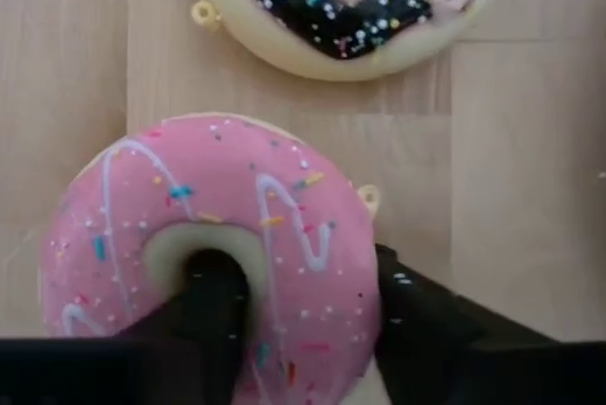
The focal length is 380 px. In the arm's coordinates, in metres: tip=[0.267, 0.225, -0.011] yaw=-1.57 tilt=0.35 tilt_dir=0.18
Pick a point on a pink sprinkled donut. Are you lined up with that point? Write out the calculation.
Pink sprinkled donut: pixel (217, 218)
Spot straight below the gripper: (301, 260)
Gap right in the picture ≈ -0.018 m
Gap up in the picture ≈ 0.014 m
Picture right, in the arm's axes = (cos(yaw), sin(yaw)) = (cos(-1.57), sin(-1.57)) = (0.001, -1.000)
Picture up, in the arm's axes = (-sin(yaw), cos(yaw)) = (1.000, 0.001)
Move = gap right * picture right + gap up * picture up = -0.018 * (0.001, -1.000) + 0.014 * (1.000, 0.001) = (0.014, 0.018) m
Goal = tip + move = (0.267, 0.225) + (0.014, 0.018) = (0.281, 0.243) m
Distance to move = sqrt(0.014^2 + 0.018^2) = 0.023 m
Lined up (within 0.02 m)? 0.023 >= 0.02, so no
